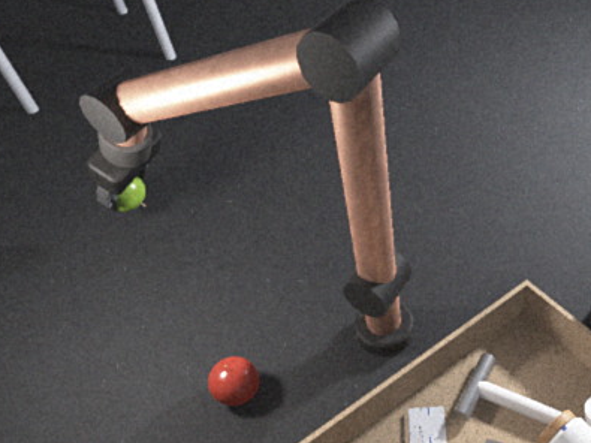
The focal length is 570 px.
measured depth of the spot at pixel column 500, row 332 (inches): 35.2
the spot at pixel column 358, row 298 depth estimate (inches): 33.1
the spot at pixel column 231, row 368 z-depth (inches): 34.6
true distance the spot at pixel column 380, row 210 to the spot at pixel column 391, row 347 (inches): 11.1
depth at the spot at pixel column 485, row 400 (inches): 32.1
